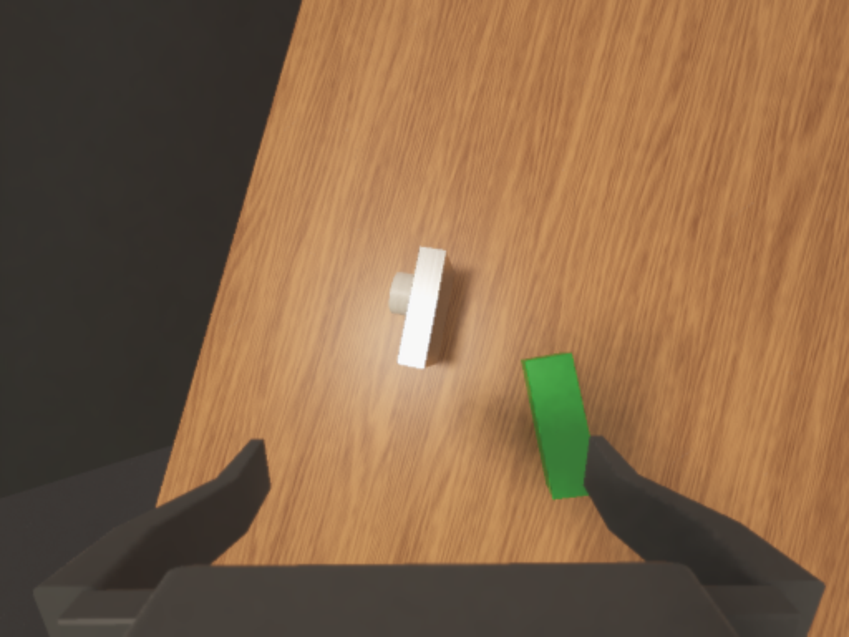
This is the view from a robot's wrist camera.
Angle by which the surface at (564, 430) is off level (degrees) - 0°
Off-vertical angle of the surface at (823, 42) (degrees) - 90°
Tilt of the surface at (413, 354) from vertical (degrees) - 90°
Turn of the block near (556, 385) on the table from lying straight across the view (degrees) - 80°
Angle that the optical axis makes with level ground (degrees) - 80°
